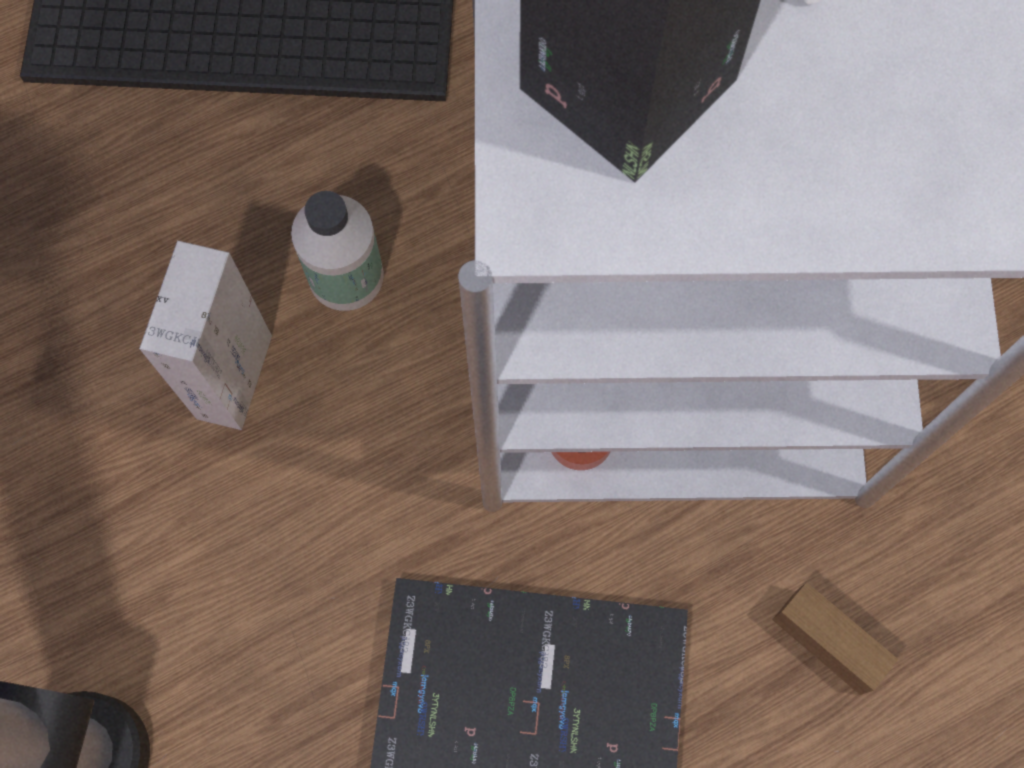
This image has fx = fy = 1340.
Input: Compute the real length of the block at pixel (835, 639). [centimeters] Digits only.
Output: 8.3
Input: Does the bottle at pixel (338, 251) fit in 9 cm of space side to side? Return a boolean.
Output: True
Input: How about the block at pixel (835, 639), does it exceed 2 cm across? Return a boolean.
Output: True
